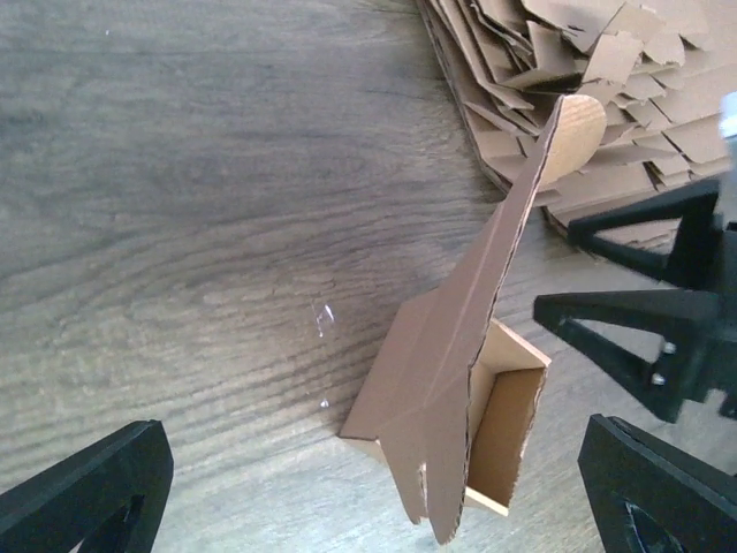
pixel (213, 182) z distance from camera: 32 centimeters
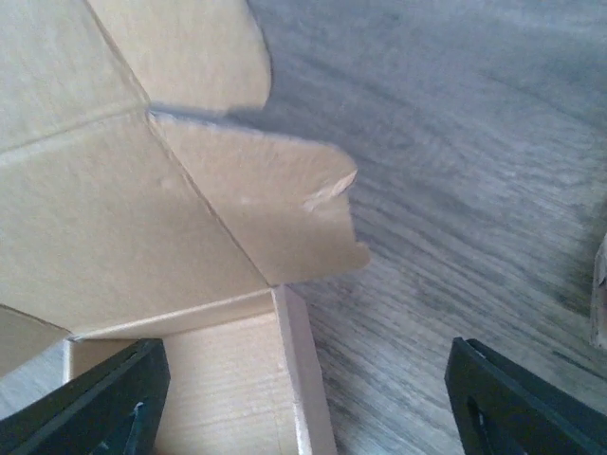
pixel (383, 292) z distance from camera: 22 centimeters
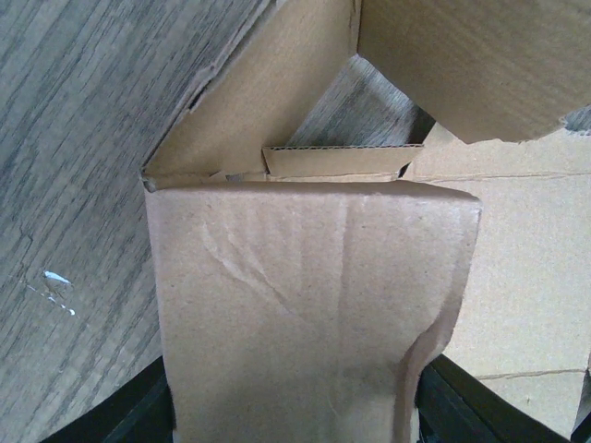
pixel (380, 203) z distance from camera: 6 centimeters
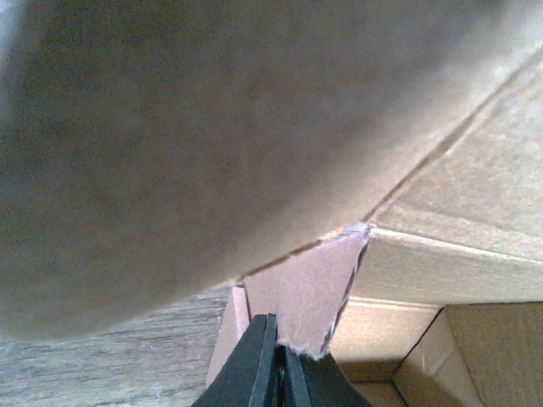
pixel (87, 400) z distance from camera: 15 centimeters
